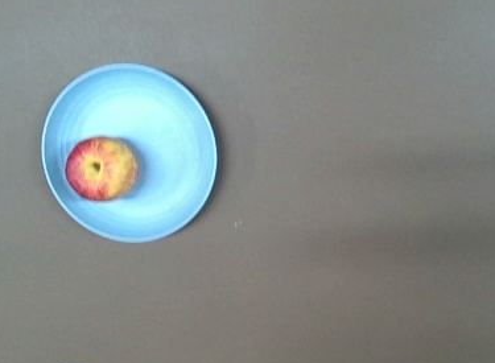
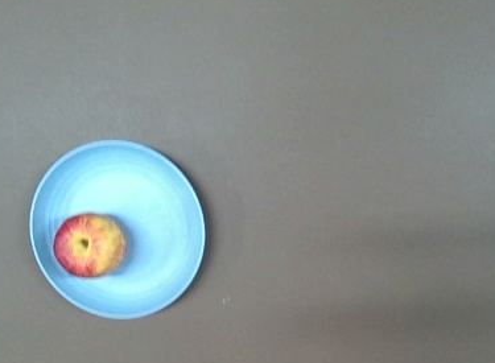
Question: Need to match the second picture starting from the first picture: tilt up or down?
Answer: Up.

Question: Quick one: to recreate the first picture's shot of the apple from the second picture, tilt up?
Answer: No.

